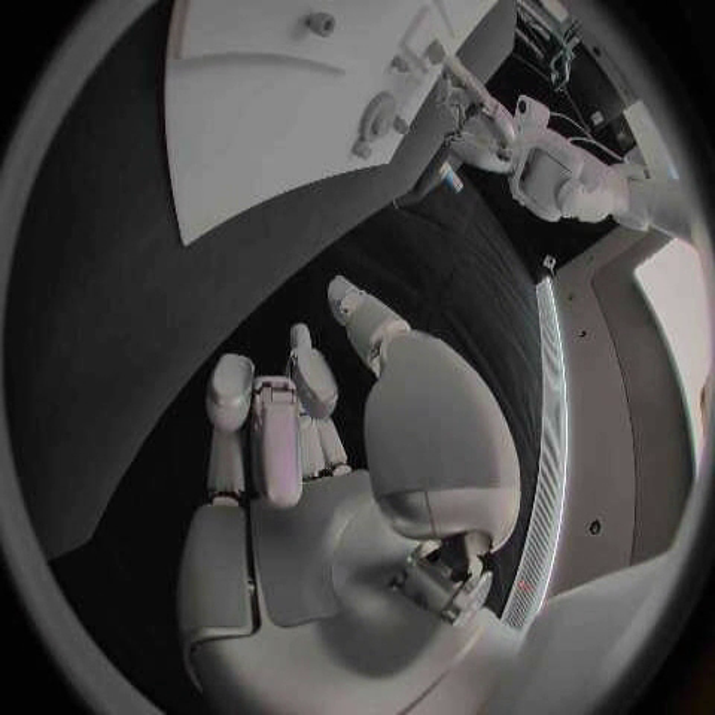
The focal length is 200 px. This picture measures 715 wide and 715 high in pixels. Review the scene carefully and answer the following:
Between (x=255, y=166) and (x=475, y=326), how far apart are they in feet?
3.91

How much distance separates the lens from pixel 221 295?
0.693 ft

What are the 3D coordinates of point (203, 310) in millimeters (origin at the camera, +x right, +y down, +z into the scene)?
(-174, -43, 195)

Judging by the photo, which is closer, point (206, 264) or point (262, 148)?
point (262, 148)

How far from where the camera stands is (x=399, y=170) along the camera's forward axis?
1.417ft

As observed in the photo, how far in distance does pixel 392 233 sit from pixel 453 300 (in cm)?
44.9

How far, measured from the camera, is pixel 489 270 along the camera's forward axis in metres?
1.33

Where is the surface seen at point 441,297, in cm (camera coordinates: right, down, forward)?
(47.5, -25.1, 97.9)

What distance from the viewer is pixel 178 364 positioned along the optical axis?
198 mm

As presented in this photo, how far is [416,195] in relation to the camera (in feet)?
3.42

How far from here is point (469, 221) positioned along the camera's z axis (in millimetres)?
1507

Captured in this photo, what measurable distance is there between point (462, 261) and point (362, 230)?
2.477ft

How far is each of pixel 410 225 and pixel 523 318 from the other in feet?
4.07

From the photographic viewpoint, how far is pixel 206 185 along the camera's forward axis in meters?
0.10

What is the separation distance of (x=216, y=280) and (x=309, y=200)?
148mm

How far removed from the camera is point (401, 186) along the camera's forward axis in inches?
21.80

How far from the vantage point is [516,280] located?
5.096 ft

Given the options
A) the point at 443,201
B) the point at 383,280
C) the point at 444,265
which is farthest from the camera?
the point at 443,201

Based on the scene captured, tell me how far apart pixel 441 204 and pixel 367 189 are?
1429 mm

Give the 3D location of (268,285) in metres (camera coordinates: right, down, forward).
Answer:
(-0.135, -0.093, 0.304)

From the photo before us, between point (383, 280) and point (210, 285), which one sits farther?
point (383, 280)

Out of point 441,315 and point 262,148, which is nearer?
point 262,148

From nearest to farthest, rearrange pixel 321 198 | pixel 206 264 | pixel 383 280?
pixel 206 264
pixel 321 198
pixel 383 280
